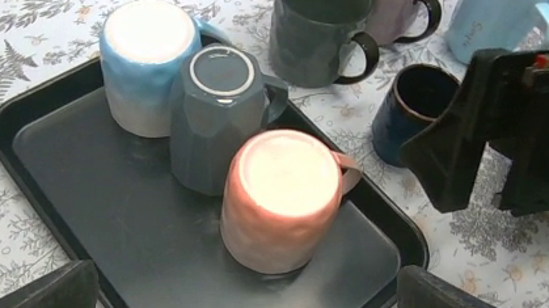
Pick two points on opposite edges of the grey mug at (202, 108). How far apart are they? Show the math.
True size ≈ 6.6 cm
Edges: (172, 86), (245, 140)
Size in the image = √((245 - 172)² + (140 - 86)²) = 91 px
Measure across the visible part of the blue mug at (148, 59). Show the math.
True size ≈ 10.9 cm
Edges: (113, 115), (181, 9)
Size in the image = √((181 - 113)² + (115 - 9)²) = 126 px
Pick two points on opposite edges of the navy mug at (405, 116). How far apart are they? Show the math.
True size ≈ 9.3 cm
Edges: (379, 156), (438, 66)
Size in the image = √((438 - 379)² + (156 - 66)²) = 108 px
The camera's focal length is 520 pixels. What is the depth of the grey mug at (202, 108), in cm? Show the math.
Depth = focal length · true size / size in the image = 520 · 6.6 / 91 = 37.7 cm
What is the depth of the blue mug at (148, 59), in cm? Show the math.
Depth = focal length · true size / size in the image = 520 · 10.9 / 126 = 45.0 cm
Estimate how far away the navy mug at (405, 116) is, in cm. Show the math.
Depth = focal length · true size / size in the image = 520 · 9.3 / 108 = 44.8 cm
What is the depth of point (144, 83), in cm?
40.9
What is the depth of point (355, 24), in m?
0.449
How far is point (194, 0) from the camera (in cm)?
56.3
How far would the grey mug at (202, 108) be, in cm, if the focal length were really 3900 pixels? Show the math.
Depth = focal length · true size / size in the image = 3900 · 6.6 / 91 = 282.9 cm
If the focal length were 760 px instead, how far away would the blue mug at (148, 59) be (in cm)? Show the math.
Depth = focal length · true size / size in the image = 760 · 10.9 / 126 = 65.7 cm
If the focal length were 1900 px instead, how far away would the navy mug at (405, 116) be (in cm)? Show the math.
Depth = focal length · true size / size in the image = 1900 · 9.3 / 108 = 163.6 cm
